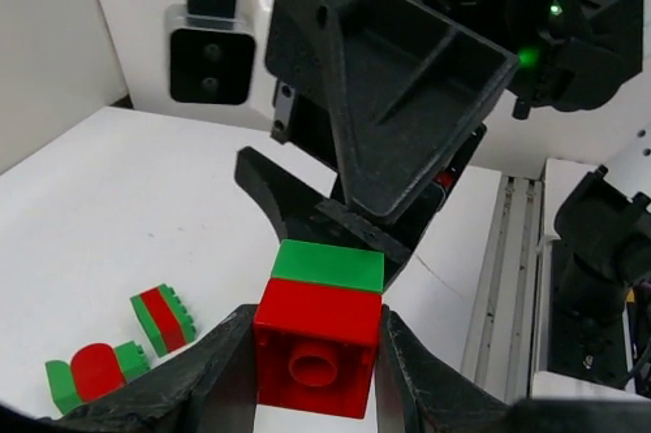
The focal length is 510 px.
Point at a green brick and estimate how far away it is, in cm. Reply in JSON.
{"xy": [315, 263], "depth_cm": 14.8}
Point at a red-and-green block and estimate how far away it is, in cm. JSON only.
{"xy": [168, 324], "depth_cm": 49.2}
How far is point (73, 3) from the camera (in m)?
0.784
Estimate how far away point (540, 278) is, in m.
0.570
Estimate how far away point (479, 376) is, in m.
0.491
